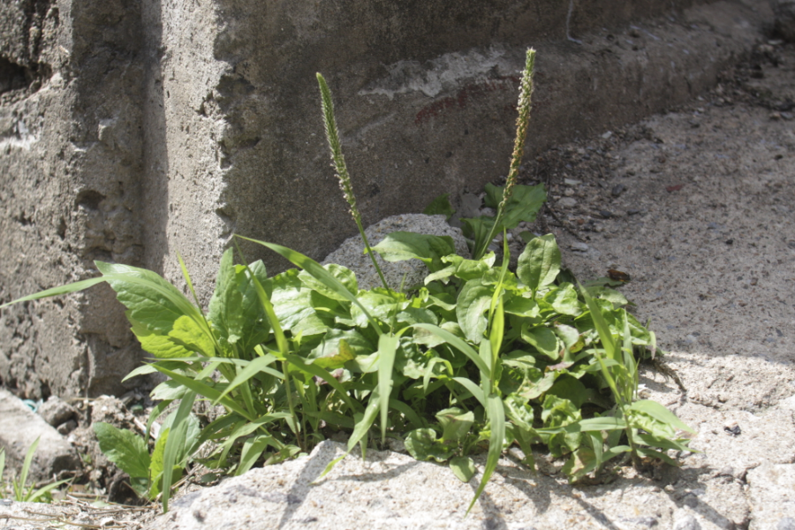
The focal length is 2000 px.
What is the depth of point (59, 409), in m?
1.97
